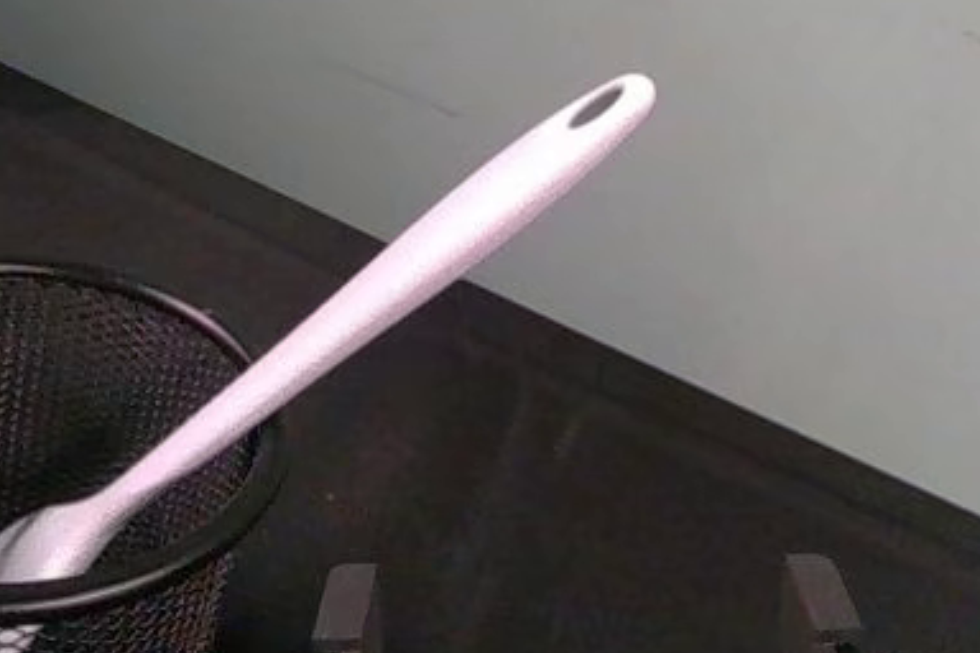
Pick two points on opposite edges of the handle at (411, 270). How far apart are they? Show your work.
Physical size ≈ 12.8 cm
Edge pixels: (111, 513), (647, 80)
Size in pixels = √((647 − 111)² + (513 − 80)²) = 689 px
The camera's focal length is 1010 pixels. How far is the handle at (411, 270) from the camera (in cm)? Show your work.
Depth = focal length × physical size / size in pixels = 1010 × 12.8 / 689 = 18.8 cm
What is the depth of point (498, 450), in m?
0.372
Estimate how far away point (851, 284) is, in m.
0.728
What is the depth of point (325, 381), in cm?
37.4
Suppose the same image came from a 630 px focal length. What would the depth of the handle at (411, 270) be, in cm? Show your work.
Depth = focal length × physical size / size in pixels = 630 × 12.8 / 689 = 11.7 cm
